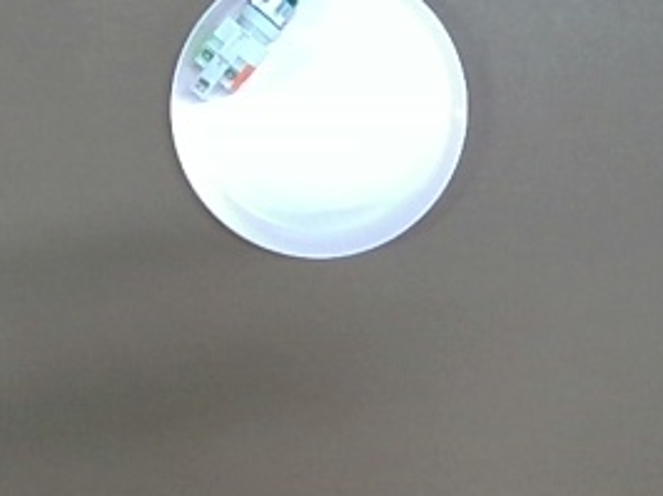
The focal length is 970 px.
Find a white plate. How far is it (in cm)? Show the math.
Position in the image: (337, 145)
Edge pixels: (170, 109), (467, 109)
Apparent span = 467 - 170 = 297 px
Actual span ~ 18.5 cm
Distance from the camera = focal length * actual span / apparent span = 970 * 18.5 / 297 = 60.4 cm
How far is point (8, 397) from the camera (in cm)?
65.2
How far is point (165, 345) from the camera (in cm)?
64.3
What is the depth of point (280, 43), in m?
0.61
